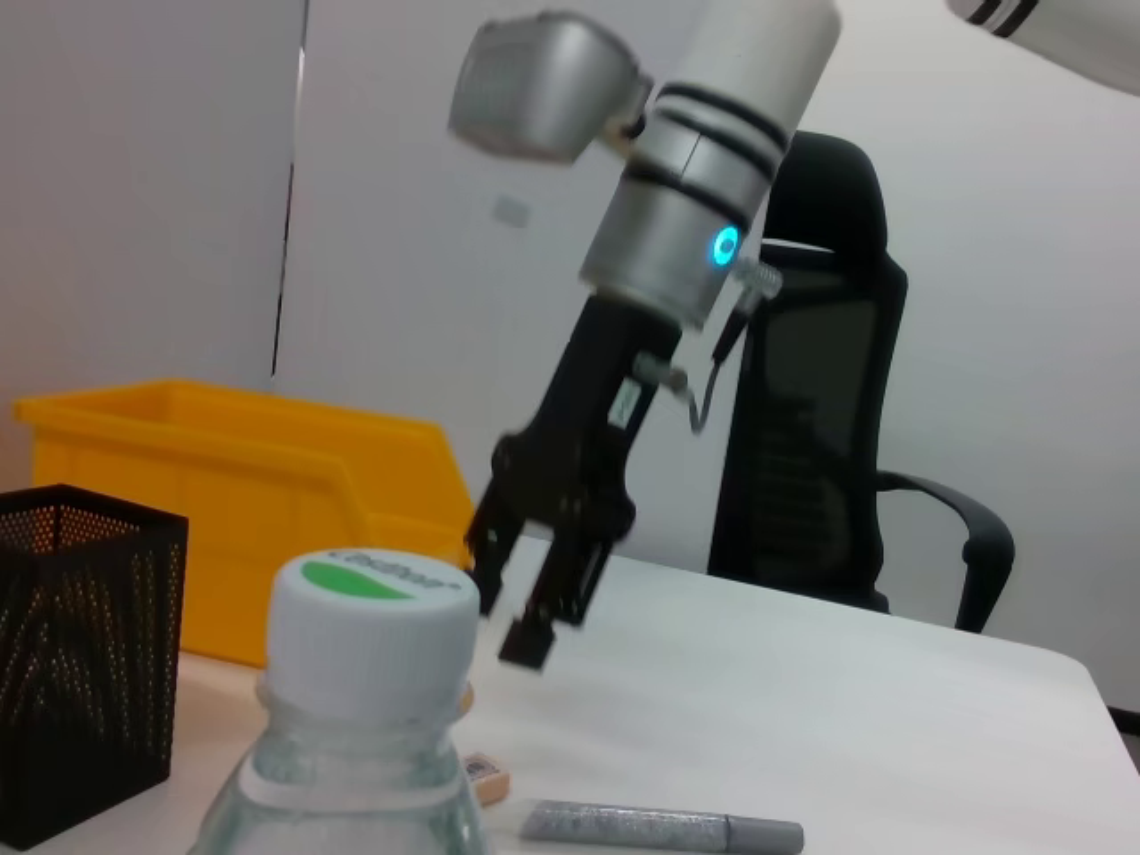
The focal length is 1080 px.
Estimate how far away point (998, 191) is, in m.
2.328
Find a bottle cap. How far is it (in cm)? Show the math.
Pixel: (369, 624)
Edge pixels: (268, 629), (473, 644)
Size in the image = √((473 − 268)² + (644 − 629)²) = 206 px
True size ≈ 3.1 cm
Depth = focal length × true size ÷ size in the image = 1080 × 3.1 ÷ 206 = 16.3 cm
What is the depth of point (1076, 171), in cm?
230.1
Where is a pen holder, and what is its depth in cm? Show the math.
Pixel: (93, 565)
Edge pixels: (93, 494), (93, 814)
Size in the image = 814 − 494 = 320 px
True size ≈ 12.5 cm
Depth = focal length × true size ÷ size in the image = 1080 × 12.5 ÷ 320 = 42.2 cm
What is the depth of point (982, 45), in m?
2.284
